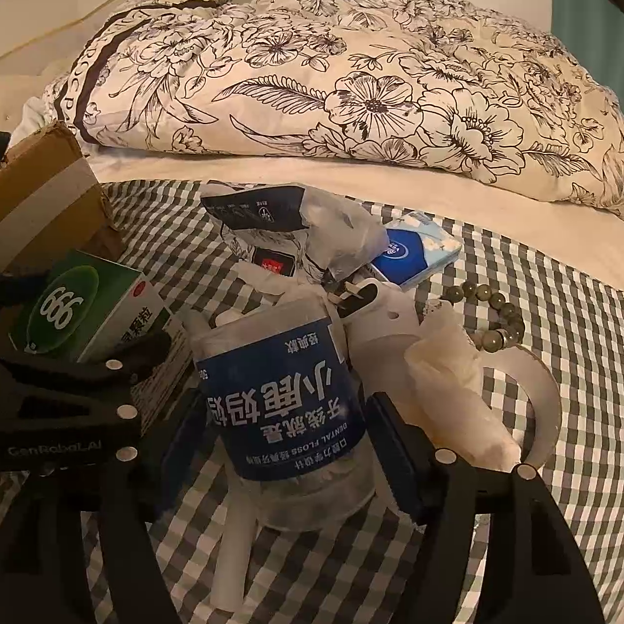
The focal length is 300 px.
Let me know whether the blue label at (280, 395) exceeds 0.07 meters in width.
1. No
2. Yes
1
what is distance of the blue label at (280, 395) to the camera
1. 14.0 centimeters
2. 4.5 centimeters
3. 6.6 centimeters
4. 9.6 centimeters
4
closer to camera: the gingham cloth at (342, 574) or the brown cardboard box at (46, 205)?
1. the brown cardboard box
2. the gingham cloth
2
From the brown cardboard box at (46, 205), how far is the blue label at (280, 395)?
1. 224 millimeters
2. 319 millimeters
1
